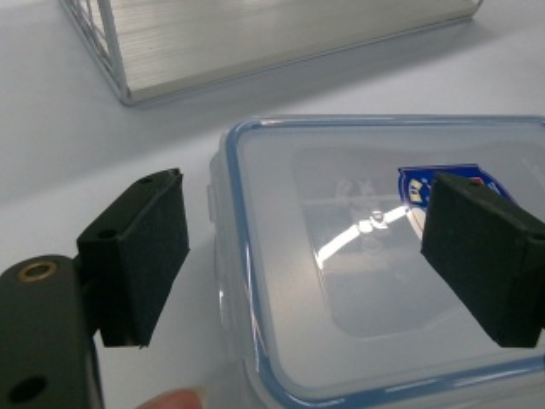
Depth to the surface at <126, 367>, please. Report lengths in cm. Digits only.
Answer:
15.8
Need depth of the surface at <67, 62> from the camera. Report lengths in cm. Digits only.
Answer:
27.0
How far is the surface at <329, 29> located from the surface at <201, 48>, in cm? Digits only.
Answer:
12.0
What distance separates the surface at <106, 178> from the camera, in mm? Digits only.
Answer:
215
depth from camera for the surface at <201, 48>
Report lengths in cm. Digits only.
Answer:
28.9
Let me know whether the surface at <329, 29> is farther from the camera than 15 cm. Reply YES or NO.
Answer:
YES
